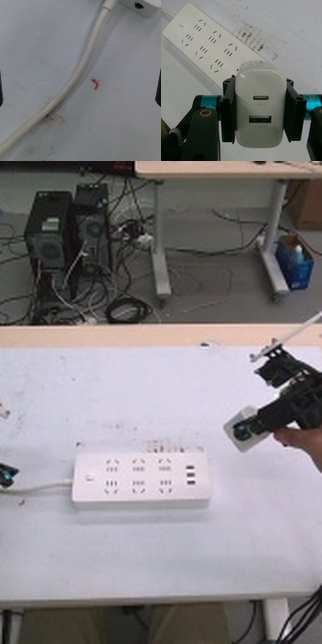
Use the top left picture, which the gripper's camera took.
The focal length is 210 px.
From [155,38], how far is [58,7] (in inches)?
4.01

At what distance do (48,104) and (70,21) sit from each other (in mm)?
86

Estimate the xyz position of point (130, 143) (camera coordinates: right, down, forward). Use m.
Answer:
(0.047, 0.061, 0.213)

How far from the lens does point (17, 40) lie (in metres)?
0.21

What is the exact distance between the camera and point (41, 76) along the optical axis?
21.2cm

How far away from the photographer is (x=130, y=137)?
0.21 meters

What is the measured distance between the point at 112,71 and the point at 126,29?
0.04 meters

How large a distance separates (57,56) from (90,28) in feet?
0.14

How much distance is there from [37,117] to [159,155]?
0.12 m

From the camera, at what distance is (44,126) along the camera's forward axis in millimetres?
212

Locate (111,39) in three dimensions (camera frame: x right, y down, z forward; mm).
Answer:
(30, -41, 212)

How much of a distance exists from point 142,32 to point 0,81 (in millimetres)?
152

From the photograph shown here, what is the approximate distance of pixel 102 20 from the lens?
0.652ft

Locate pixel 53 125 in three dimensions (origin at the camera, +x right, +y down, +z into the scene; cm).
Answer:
(-2.7, 4.5, 21.2)

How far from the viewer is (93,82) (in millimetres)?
212

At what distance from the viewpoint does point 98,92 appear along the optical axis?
212 millimetres

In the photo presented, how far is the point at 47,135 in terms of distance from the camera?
21.2 cm

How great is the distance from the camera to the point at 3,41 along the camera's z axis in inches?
8.31
